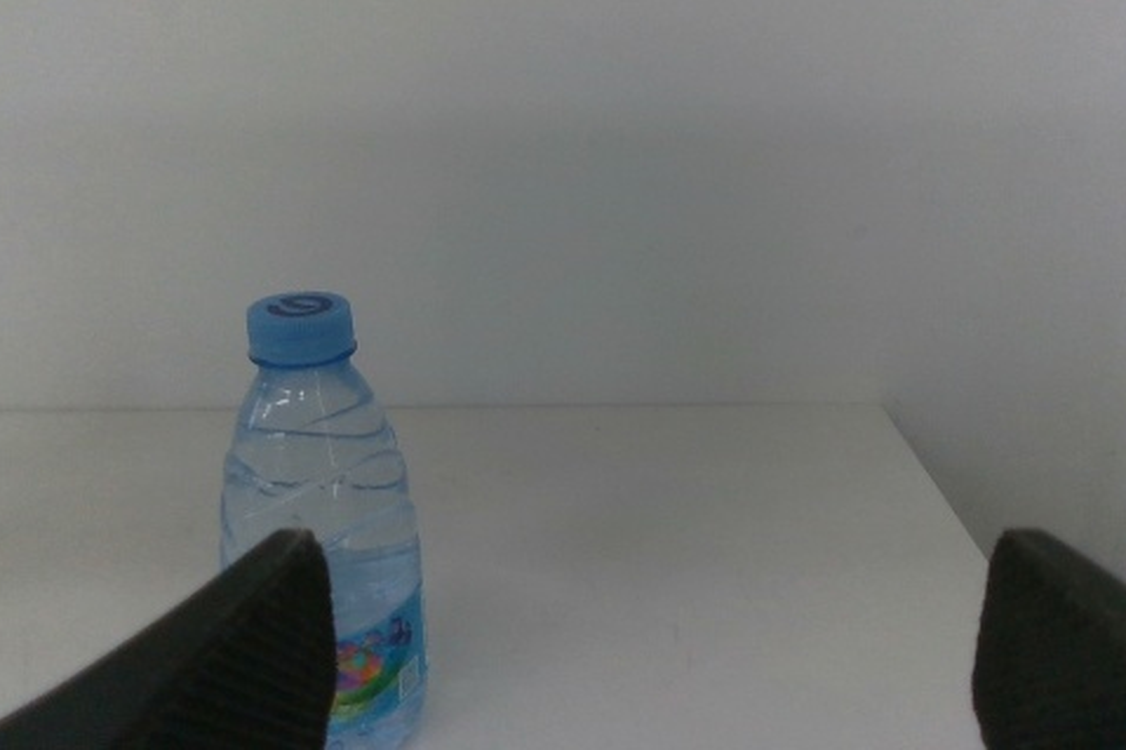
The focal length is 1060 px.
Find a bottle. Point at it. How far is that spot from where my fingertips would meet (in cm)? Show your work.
Where the fingertips would meet: pixel (652, 618), depth: about 11.9 cm
Bottle: pixel (316, 476), depth: about 32.4 cm
Ahead = object depth - fingertip depth = 32.4 - 11.9 = 20.5 cm
Right of the fingertips: about -9.0 cm
Down from the fingertips: about 1.2 cm
Total distance = sqrt(ahead^2 + right^2 + down^2) = sqrt(20.5^2 + (-9.0)^2 + 1.2^2) = 22.4 cm
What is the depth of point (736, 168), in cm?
60.3
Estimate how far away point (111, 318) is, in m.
0.620
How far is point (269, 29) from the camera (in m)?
0.564
